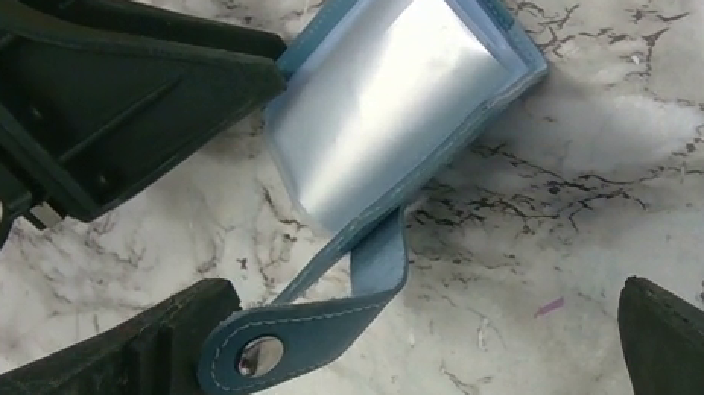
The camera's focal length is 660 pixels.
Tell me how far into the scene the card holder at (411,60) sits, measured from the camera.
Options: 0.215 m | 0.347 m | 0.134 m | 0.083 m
0.215 m
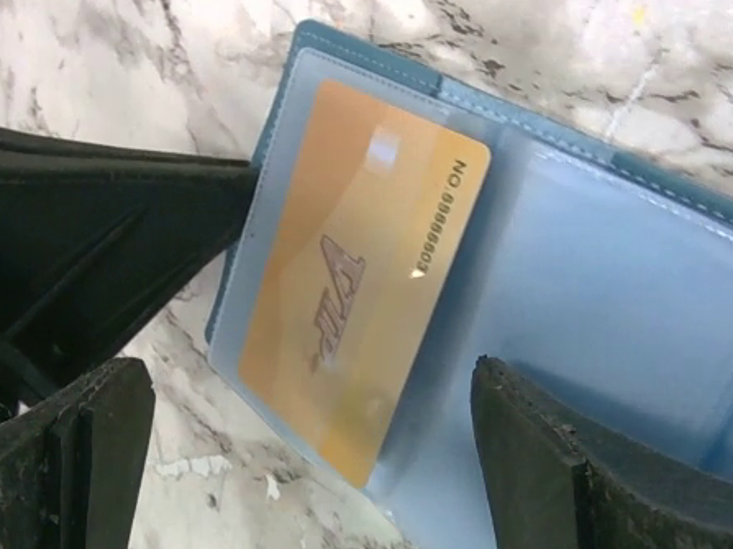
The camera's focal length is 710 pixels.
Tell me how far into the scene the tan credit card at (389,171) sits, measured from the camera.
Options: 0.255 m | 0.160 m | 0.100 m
0.160 m
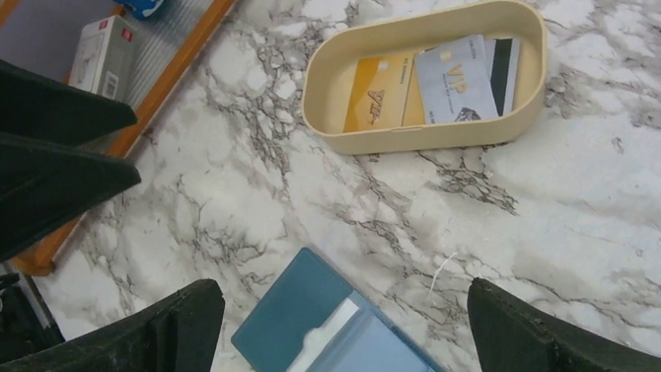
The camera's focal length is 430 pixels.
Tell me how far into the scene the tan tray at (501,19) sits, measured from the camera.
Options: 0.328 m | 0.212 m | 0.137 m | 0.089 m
0.328 m
